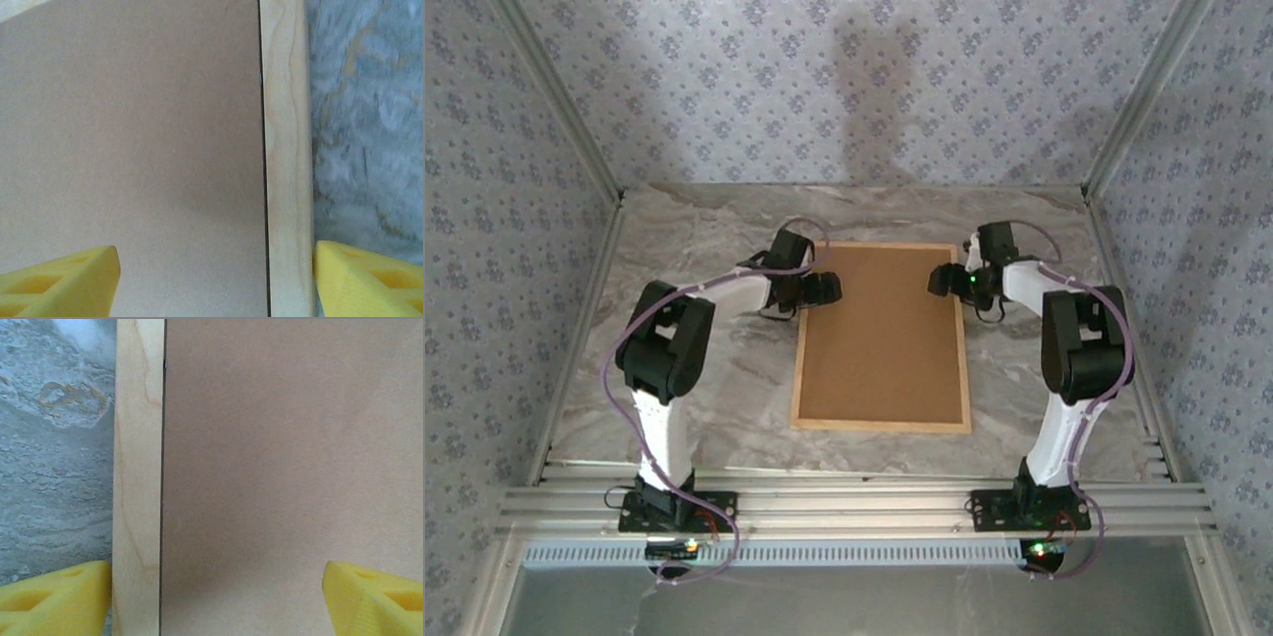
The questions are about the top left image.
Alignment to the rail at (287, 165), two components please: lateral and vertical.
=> 0.028m to the right / 0.027m up
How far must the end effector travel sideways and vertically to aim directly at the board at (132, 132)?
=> 0.046m to the left / 0.023m up
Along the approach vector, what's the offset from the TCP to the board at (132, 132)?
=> 0.069m
